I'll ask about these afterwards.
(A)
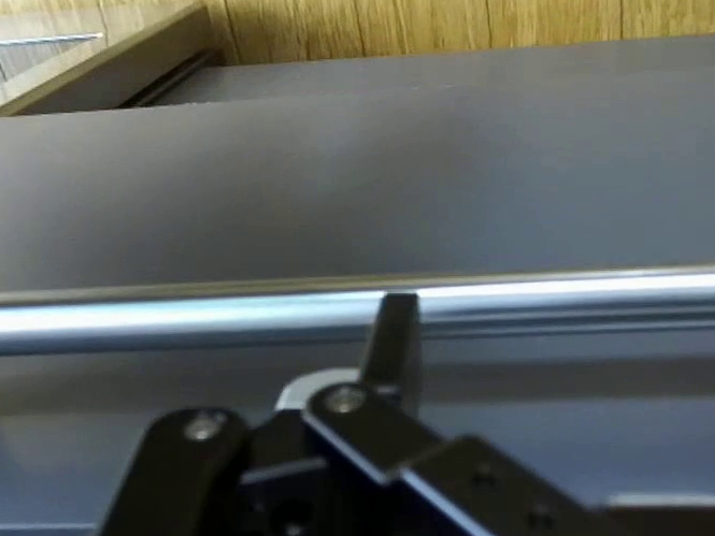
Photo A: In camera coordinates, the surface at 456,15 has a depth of eighty-one centimetres.
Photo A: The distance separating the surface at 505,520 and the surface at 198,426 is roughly five centimetres.
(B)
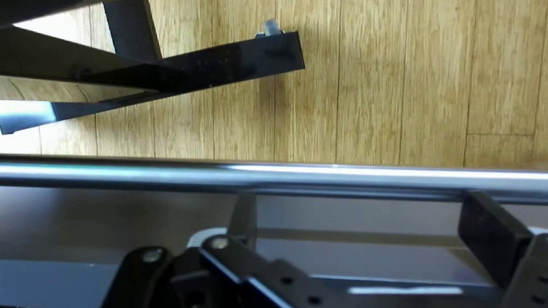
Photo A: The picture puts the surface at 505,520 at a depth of eight centimetres.
